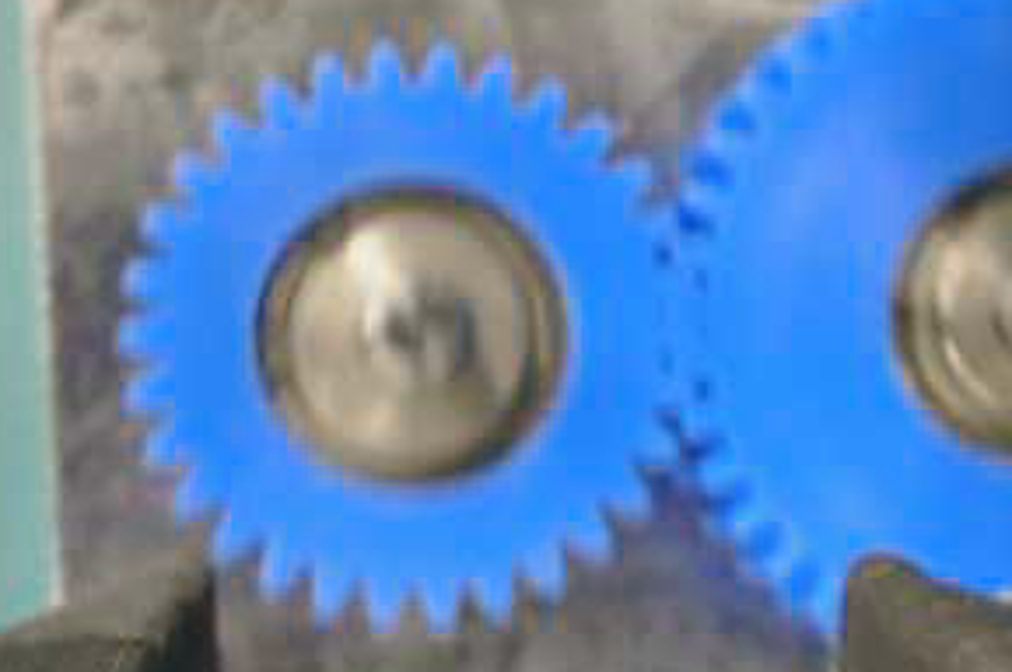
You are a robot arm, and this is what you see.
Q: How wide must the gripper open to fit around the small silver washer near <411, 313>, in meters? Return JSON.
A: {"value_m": 0.03}
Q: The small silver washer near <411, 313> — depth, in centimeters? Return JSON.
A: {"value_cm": 24}
